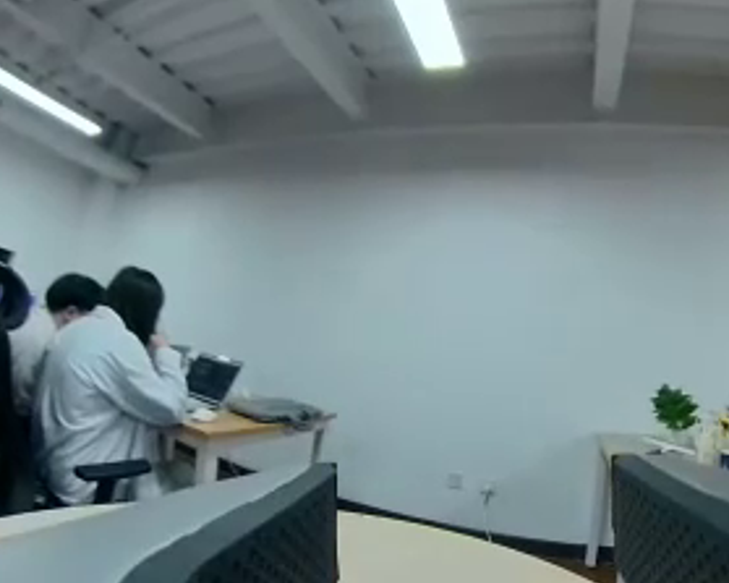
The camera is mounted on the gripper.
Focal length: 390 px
camera depth of the spot at column 544, row 445	2.0 metres
camera depth of the spot at column 296, row 372	2.8 metres
camera depth of the spot at column 453, row 179	2.4 metres
camera depth of the spot at column 367, row 416	2.5 metres
